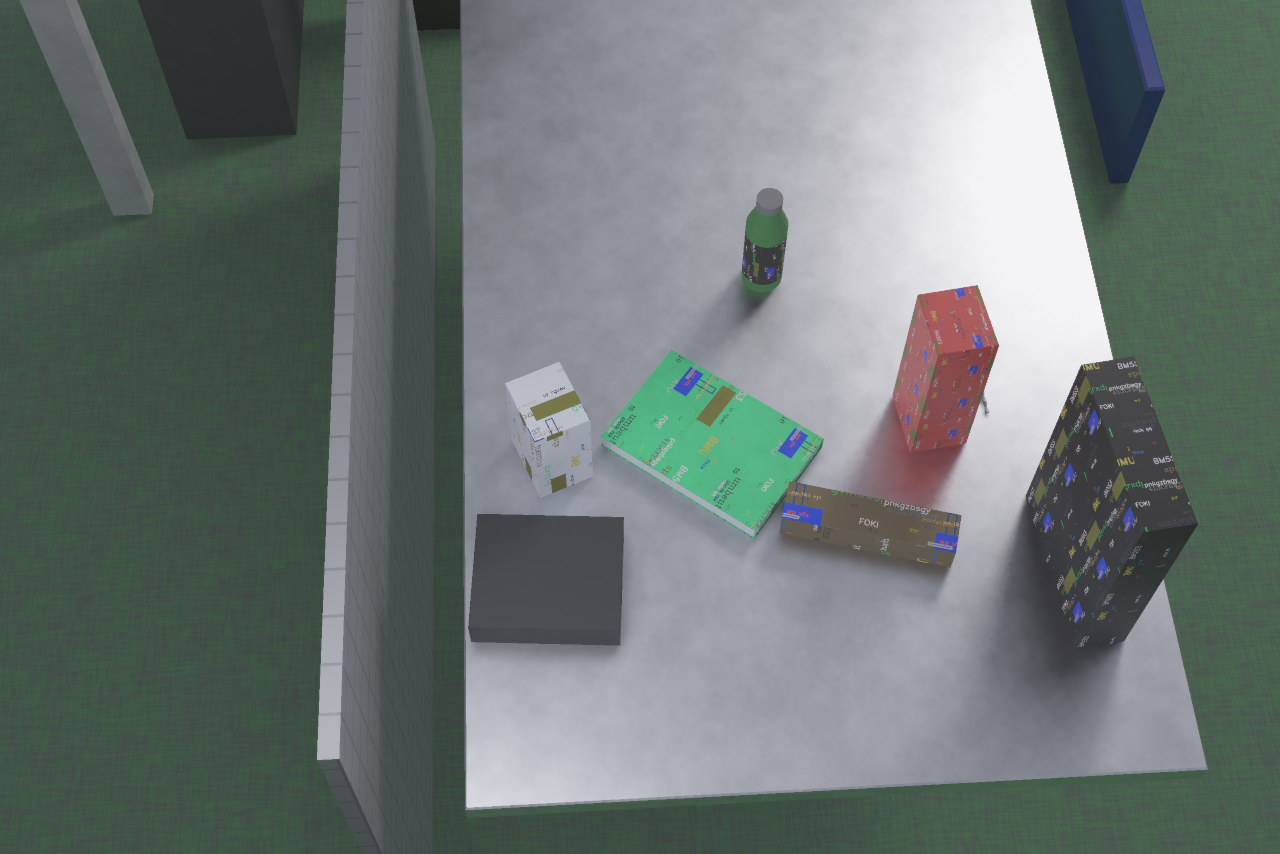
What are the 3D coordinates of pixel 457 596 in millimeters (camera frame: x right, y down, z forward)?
(-267, 248, 2498)

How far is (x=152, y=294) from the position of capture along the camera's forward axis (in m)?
2.764

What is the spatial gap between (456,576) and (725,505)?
0.752m

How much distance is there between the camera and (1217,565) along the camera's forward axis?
252.5cm

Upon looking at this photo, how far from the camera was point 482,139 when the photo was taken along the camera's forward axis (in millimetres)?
2152

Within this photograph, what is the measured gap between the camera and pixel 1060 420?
1744 mm

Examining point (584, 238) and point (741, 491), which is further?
point (584, 238)

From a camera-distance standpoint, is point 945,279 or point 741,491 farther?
point 945,279

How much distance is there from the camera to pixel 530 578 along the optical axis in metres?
1.805

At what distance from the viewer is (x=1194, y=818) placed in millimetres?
2334

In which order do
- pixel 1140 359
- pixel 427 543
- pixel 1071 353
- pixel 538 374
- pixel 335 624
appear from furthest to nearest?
pixel 1140 359 > pixel 427 543 > pixel 1071 353 > pixel 538 374 > pixel 335 624

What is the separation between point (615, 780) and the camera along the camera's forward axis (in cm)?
173.6

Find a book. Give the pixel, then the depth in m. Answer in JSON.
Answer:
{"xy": [712, 443], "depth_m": 1.909}

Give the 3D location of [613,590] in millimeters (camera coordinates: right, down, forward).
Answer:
(-28, 172, 1798)

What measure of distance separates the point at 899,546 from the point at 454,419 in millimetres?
998

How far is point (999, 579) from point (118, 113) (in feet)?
5.223

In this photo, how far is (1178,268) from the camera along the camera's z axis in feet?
9.164

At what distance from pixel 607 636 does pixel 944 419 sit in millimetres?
440
